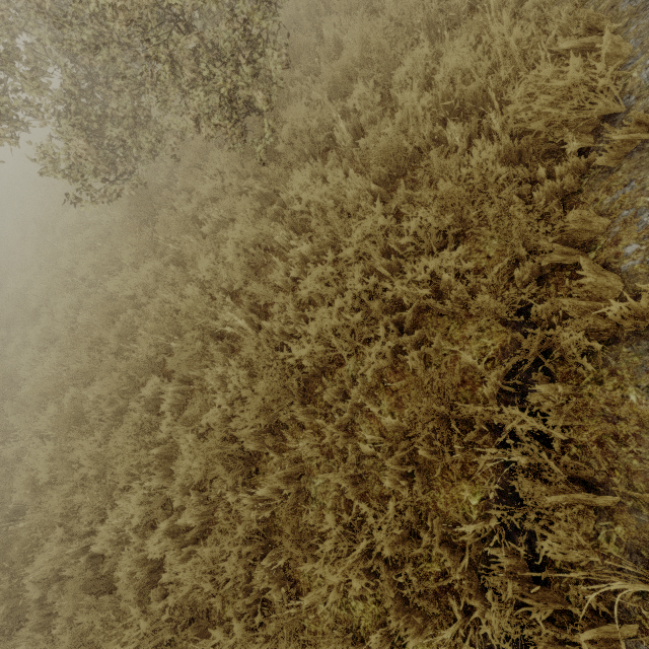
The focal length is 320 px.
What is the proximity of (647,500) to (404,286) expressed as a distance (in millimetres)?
1957

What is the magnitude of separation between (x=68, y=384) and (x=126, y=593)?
4381 millimetres

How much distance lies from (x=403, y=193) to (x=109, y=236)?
7702 millimetres

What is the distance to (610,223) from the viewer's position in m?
2.42

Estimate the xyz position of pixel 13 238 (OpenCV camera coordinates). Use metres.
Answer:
(-12.57, -3.47, 13.12)

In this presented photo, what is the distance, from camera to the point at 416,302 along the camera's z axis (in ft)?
9.67

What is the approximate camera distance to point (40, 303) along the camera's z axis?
9.16 meters

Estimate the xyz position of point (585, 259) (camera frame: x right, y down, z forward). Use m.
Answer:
(1.99, -0.50, 2.47)

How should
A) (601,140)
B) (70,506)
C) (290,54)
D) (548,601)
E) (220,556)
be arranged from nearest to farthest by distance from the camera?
1. (548,601)
2. (601,140)
3. (220,556)
4. (70,506)
5. (290,54)

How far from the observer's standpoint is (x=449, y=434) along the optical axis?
257 centimetres

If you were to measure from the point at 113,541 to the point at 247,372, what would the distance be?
9.67 ft

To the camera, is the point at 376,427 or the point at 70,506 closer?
the point at 376,427

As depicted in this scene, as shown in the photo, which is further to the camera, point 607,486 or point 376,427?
point 376,427

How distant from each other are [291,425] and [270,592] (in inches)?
57.6

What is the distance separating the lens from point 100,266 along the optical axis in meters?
6.97

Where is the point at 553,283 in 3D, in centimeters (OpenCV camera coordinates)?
(188, -34, 267)

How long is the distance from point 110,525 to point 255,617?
7.42ft

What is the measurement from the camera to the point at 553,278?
8.81ft

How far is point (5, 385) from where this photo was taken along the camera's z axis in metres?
8.12

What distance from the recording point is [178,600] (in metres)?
3.28

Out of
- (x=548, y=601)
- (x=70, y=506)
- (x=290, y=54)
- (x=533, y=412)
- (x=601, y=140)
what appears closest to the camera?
(x=548, y=601)

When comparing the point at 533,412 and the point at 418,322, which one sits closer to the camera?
the point at 533,412

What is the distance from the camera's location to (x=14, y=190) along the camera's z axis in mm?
18703
